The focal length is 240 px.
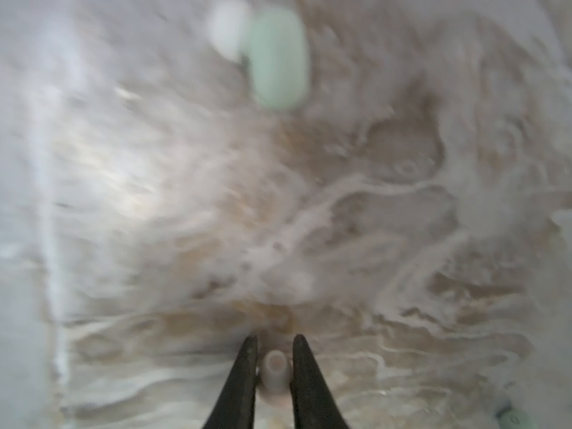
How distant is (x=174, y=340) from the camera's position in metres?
0.087

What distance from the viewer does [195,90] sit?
2.53 inches

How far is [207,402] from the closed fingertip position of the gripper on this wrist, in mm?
38

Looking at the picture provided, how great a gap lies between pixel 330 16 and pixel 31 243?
104 millimetres

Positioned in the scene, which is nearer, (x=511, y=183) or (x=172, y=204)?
(x=172, y=204)

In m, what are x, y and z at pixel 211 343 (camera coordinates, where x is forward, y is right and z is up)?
(0.092, -0.029, -0.047)

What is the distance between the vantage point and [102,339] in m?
0.080

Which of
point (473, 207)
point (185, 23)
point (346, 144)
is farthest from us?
point (473, 207)

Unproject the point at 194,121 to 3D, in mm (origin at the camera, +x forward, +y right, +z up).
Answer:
(67, -26, 25)

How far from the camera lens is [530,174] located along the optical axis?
0.109m

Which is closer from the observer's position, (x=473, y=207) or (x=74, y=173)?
(x=74, y=173)

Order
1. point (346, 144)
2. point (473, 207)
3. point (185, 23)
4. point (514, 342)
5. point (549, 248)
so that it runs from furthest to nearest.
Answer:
point (514, 342) > point (549, 248) > point (473, 207) > point (346, 144) > point (185, 23)

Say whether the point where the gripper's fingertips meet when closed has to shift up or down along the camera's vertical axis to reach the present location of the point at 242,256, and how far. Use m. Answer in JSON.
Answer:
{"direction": "up", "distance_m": 0.036}

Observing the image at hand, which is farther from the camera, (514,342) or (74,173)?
(514,342)

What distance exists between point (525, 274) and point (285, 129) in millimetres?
147

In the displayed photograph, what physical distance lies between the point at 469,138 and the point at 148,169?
0.371 ft

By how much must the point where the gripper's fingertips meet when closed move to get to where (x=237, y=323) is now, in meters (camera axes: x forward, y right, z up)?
(-0.002, -0.014, 0.010)

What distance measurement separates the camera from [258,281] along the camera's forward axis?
0.292 feet

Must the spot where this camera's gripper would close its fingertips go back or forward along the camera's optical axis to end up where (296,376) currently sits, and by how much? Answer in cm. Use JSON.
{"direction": "back", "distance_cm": 2.1}

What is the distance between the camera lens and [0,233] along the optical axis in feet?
0.204

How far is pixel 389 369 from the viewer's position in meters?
0.127

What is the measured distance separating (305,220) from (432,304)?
0.268 ft

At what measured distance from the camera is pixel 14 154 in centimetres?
5.8

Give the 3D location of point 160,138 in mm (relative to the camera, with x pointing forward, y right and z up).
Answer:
(66, -35, 20)

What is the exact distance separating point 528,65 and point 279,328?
0.132 metres

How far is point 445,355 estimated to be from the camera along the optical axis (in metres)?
0.136

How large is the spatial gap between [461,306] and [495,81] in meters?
0.096
